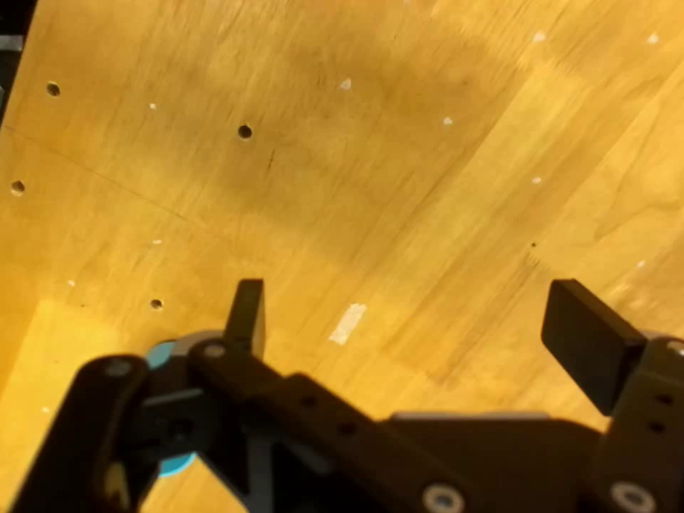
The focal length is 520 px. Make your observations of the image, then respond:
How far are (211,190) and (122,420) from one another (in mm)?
325

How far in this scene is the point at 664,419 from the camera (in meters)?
0.09

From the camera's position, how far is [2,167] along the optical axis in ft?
1.29

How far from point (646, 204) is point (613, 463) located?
1.250 feet

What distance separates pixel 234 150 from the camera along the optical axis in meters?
0.39

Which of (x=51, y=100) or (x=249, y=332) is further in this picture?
(x=51, y=100)

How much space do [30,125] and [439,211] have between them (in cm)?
31.4

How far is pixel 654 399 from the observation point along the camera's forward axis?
0.307 feet

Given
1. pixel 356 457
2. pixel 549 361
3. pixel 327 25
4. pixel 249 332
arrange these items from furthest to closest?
pixel 549 361
pixel 327 25
pixel 249 332
pixel 356 457

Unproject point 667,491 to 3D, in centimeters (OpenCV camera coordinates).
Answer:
(4.3, 3.1, 7.1)

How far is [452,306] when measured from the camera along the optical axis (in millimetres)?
436

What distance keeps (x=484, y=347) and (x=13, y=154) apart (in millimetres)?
408

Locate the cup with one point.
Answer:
[160,353]

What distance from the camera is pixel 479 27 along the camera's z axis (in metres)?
0.35

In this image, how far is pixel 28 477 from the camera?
0.254 feet

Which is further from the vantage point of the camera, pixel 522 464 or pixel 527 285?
pixel 527 285

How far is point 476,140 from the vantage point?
38.3cm

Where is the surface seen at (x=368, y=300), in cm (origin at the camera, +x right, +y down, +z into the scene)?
(2.2, 3.6, 43.4)
